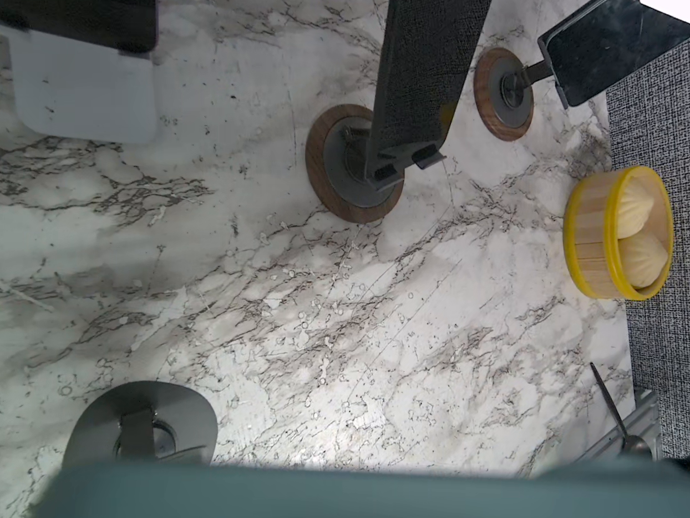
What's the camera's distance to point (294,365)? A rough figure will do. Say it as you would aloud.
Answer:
Three hundred two millimetres.
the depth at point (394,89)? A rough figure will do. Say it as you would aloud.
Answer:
Two hundred fourteen millimetres.
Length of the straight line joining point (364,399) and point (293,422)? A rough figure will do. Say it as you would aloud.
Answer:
Sixty-five millimetres.
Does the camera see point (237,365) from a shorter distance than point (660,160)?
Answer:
Yes.
